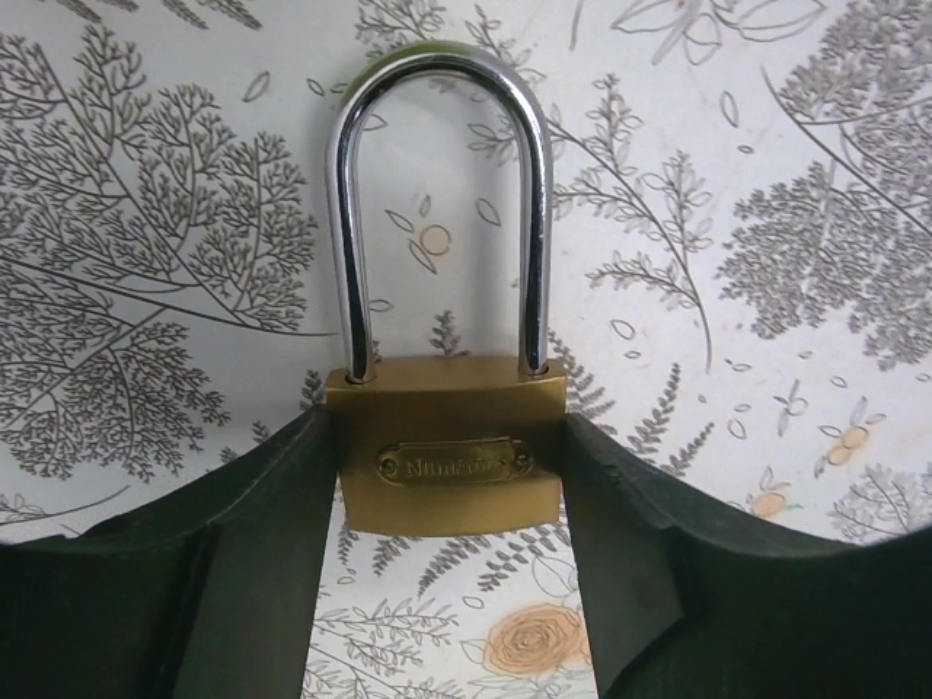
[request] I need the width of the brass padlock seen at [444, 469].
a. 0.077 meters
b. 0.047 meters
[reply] b.
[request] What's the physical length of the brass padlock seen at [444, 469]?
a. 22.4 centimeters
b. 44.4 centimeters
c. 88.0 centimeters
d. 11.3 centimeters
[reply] d.
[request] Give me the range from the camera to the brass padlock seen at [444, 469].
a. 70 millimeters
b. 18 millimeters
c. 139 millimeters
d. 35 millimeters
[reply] c.
